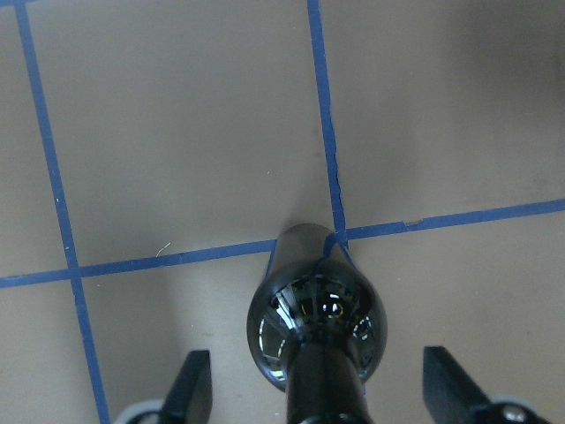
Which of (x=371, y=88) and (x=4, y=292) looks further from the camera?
(x=4, y=292)

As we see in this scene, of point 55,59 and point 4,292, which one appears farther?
point 4,292

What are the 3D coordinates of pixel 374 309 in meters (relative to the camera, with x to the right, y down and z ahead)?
(0.045, 0.048, 0.203)

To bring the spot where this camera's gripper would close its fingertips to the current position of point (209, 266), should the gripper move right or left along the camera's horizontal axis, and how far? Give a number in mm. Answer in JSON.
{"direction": "left", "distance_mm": 78}

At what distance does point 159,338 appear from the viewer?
14.82 inches

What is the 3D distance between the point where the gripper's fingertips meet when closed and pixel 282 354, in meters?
0.032

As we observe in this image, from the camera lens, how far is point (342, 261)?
0.226 metres

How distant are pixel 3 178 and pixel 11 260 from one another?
0.242 ft

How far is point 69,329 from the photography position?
37.8 cm

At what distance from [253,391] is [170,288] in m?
0.122

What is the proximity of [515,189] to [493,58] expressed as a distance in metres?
0.111

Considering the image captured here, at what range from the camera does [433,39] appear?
338 millimetres

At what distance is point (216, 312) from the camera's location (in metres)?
0.372

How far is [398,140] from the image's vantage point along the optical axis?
348 millimetres

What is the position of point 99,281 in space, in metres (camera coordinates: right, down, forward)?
(-0.168, 0.063, 0.372)

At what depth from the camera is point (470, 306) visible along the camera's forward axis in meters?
0.363

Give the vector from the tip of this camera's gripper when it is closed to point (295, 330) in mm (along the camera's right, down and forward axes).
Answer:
(-7, -4, 27)

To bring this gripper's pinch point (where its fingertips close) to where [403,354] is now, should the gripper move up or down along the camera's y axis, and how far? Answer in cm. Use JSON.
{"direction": "down", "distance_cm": 7.1}

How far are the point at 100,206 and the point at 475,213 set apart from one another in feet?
1.075

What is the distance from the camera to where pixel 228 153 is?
13.95 inches

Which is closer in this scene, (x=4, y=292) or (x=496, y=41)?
(x=496, y=41)

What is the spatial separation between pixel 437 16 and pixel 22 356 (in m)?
0.477

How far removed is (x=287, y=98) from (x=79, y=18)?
0.616 feet

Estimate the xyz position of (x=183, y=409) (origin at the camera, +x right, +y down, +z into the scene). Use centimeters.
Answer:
(-2.8, 5.4, 11.3)

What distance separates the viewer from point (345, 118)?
348 mm
